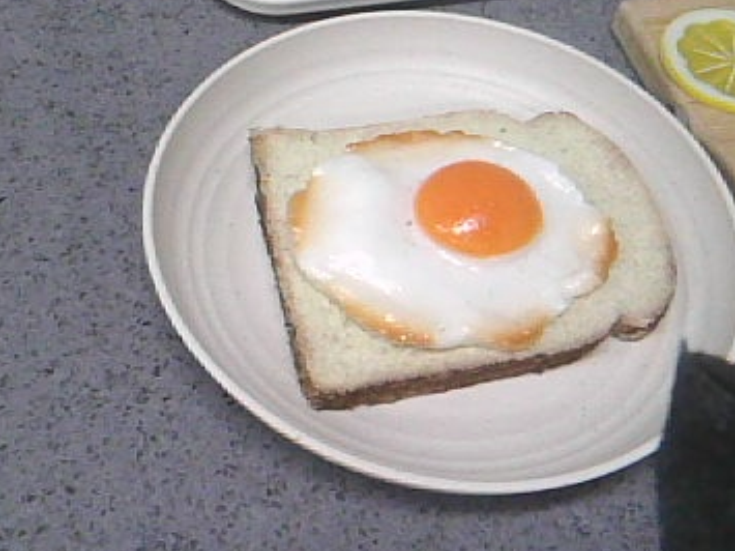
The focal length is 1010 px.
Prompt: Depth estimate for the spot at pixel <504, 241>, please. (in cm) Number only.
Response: 32.9

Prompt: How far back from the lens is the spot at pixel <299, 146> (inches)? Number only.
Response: 13.8

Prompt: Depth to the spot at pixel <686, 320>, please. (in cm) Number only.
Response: 34.1

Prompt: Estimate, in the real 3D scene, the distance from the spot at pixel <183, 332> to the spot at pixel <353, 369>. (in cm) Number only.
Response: 5.1

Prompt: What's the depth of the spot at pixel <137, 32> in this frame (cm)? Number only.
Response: 40.9

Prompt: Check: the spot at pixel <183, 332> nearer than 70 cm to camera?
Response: yes

